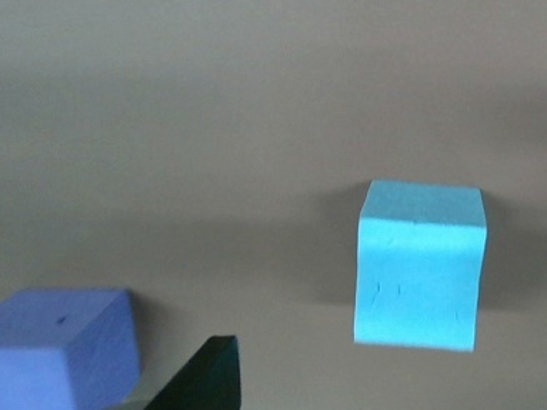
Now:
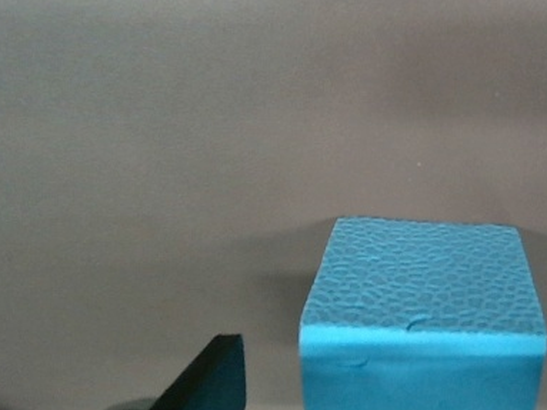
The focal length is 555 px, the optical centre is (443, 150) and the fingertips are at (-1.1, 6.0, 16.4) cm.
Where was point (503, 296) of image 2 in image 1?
[466, 214]
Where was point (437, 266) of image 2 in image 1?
[431, 201]
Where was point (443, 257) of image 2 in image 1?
[434, 198]
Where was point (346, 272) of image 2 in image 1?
[380, 200]
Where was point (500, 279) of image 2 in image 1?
[465, 208]
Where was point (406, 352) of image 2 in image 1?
[413, 235]
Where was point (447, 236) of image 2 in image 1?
[437, 190]
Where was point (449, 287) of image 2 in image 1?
[436, 209]
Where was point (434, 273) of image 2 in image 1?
[429, 204]
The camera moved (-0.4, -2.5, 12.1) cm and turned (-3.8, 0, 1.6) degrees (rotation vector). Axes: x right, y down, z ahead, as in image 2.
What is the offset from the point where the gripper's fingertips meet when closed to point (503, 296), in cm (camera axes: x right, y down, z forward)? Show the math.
In image 1: (466, 214)
Lens distortion: small
Without the rotation = (466, 214) rotated by (3.8, 0, -1.6) degrees = (467, 176)
Disparity in y = 176 - 296 = -120 px
Pixels from centre = 176 - 150 = 26 px
Depth = (focal length · move down - pixels from centre · move ahead) / disparity = (555 · (-2.5) - 26 · 12.1) / (-120) = (-1387.5 - 314.6) / (-120) = -1702.1 / (-120) = 14.2 cm
Right of the camera = (x - centre x) · depth / focal length = (503 - 443) · 14.2 / 555 = 1.5 cm
Down from the camera = (y - centre y) · depth / focal length = (296 - 150) · 14.2 / 555 = 3.7 cm
Offset = (right, down, depth) - fingertips = (1.5, 3.7, 14.2) - (-1.1, 6.0, 16.4) = (2.6, -2.3, -2.2) cm
If I closed now, would that point be between the fingertips? no
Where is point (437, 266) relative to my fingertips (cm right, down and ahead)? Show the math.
In image 1: (431, 201)
Lens distortion: small
Without the rotation = (431, 201) rotated by (3.8, 0, -1.6) degrees = (432, 164)
Disparity in y = 164 - 266 = -102 px
Pixels from centre = 164 - 150 = 14 px
Depth = (focal length · move down - pixels from centre · move ahead) / disparity = (555 · (-2.5) - 14 · 12.1) / (-102) = (-1387.5 - 169.4) / (-102) = -1556.9 / (-102) = 15.3 cm
Right of the camera = (x - centre x) · depth / focal length = (437 - 443) · 15.3 / 555 = -0.2 cm
Down from the camera = (y - centre y) · depth / focal length = (266 - 150) · 15.3 / 555 = 3.2 cm
Offset = (right, down, depth) - fingertips = (-0.2, 3.2, 15.3) - (-1.1, 6.0, 16.4) = (0.9, -2.8, -1.1) cm
If I closed now, would that point be between the fingertips? no
